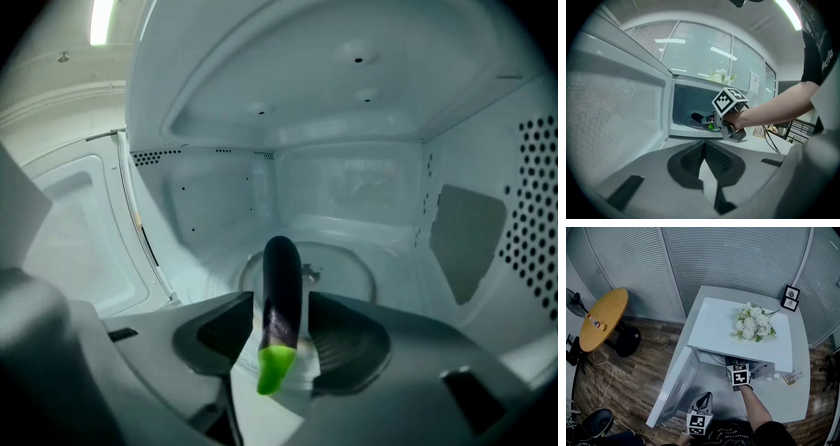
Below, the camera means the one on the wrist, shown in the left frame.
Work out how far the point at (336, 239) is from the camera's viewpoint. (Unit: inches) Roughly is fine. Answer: 10 inches.
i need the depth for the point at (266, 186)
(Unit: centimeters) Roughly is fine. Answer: 30 centimeters.
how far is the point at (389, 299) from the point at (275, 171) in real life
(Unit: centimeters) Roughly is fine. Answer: 30 centimeters.
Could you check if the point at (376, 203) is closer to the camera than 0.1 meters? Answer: Nope.
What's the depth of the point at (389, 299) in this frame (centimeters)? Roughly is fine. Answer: 11 centimeters.
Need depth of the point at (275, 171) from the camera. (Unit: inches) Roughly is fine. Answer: 12 inches.
